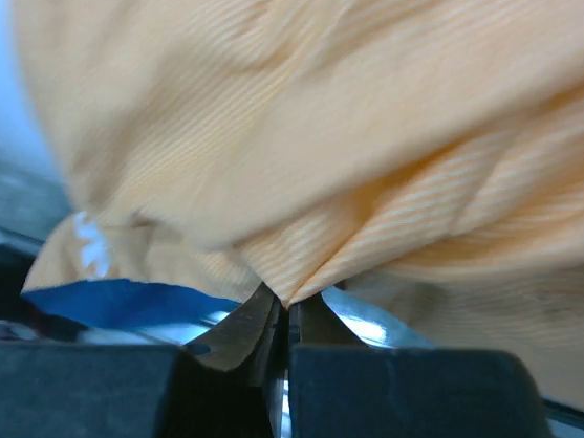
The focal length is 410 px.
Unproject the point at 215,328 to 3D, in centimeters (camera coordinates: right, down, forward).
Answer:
(-1.7, 2.4, 9.0)

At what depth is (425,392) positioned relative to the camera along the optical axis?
0.031 meters

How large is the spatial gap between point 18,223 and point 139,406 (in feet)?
1.630

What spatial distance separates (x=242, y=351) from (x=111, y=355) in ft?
0.139

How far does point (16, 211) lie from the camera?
0.445 metres

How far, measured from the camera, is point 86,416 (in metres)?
0.031

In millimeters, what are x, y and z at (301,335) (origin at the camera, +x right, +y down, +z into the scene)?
(2, 24, 84)

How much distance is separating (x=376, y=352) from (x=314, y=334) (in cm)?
5.3

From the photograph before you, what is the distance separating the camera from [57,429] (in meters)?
0.030

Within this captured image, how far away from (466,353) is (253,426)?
0.118 ft

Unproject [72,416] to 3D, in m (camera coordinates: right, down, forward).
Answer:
(-0.016, 0.015, 0.031)

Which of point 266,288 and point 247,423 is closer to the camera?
point 247,423

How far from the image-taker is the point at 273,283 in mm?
113

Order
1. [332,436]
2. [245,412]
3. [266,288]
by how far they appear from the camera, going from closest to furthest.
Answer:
1. [332,436]
2. [245,412]
3. [266,288]

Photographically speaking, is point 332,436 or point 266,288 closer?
point 332,436

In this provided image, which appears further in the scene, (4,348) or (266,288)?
(266,288)

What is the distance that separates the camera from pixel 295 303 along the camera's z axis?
0.346ft

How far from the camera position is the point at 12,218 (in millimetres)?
447

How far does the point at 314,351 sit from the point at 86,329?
41.3 centimetres

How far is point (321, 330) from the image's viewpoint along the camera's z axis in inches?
3.42

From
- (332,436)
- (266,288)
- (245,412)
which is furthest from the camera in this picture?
(266,288)

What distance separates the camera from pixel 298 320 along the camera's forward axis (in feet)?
0.307
